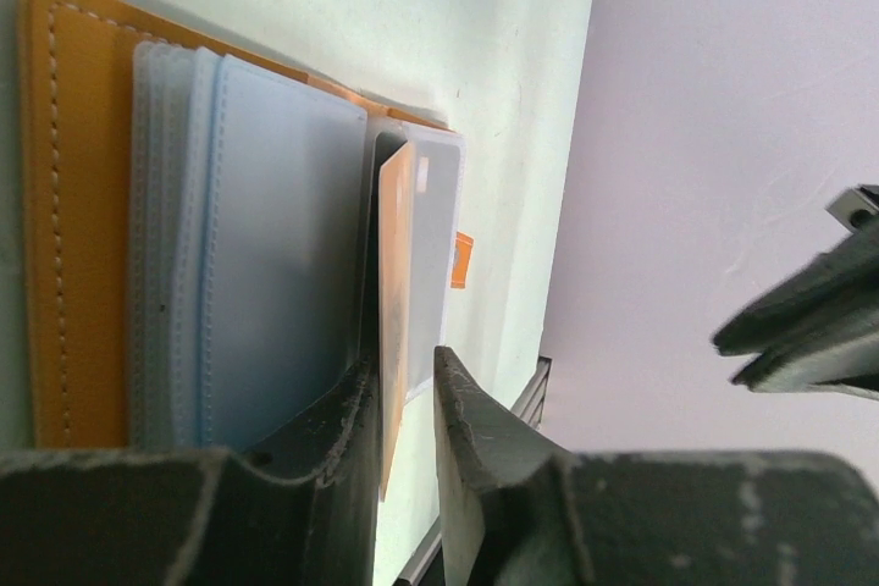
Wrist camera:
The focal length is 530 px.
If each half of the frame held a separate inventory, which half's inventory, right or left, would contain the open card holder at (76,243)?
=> left
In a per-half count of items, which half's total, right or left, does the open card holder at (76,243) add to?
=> left
